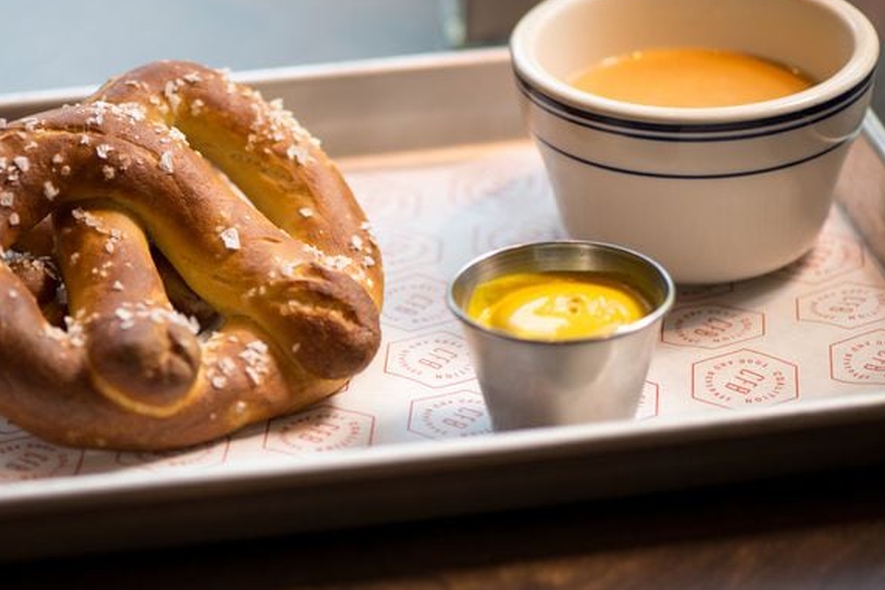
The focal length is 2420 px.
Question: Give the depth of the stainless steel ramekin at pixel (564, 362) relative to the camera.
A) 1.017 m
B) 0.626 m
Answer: B) 0.626 m

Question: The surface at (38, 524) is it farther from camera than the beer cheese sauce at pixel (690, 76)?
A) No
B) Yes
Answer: A) No

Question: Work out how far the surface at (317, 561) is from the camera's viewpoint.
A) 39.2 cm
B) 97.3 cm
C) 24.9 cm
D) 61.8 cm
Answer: D) 61.8 cm

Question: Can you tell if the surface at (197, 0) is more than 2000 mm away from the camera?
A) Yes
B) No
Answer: B) No

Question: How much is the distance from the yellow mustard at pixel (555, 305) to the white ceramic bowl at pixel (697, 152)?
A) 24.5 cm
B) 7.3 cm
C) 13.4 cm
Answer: B) 7.3 cm

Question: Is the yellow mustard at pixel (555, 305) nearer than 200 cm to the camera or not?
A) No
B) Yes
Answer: B) Yes

